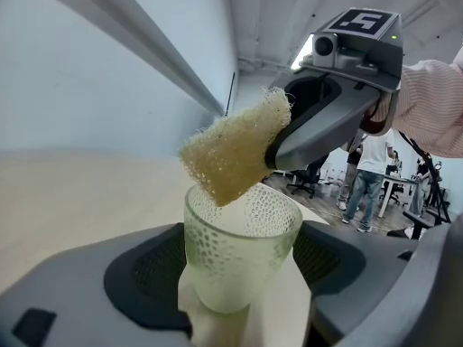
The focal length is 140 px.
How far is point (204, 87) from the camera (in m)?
1.584
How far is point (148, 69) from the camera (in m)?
0.765
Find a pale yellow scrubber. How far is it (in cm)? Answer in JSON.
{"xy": [222, 157], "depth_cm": 7.5}
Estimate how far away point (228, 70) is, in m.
2.521
